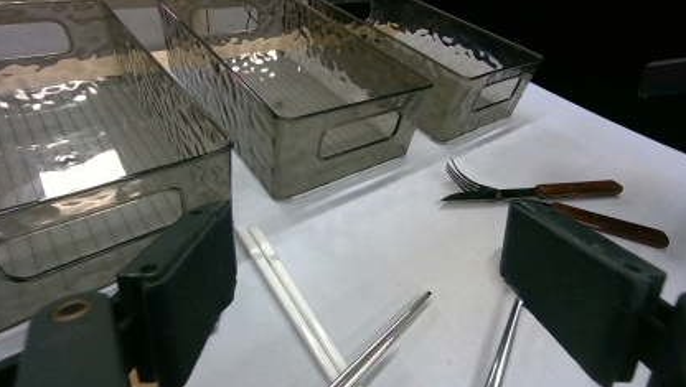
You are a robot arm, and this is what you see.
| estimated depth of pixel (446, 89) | 35.1 centimeters |
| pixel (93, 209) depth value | 17.1 centimeters |
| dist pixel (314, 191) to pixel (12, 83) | 30.2 centimeters |
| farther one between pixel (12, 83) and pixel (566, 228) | pixel (12, 83) |
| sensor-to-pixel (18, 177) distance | 25.8 centimeters |
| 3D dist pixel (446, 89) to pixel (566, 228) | 30.0 centimeters |
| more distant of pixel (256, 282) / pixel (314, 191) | pixel (314, 191) |
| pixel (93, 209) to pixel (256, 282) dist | 10.0 centimeters |
